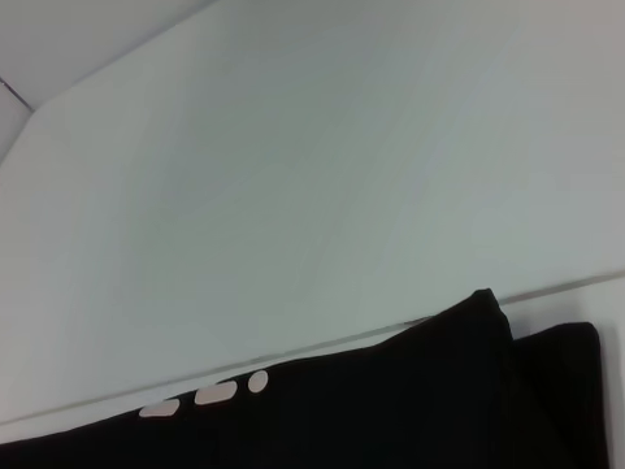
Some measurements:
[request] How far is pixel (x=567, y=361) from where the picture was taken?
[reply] approximately 13.9 inches
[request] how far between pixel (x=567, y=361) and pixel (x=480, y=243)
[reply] approximately 4.3 inches
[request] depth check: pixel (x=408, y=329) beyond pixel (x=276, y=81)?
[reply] no
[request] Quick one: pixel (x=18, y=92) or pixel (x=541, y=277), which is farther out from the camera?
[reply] pixel (x=18, y=92)
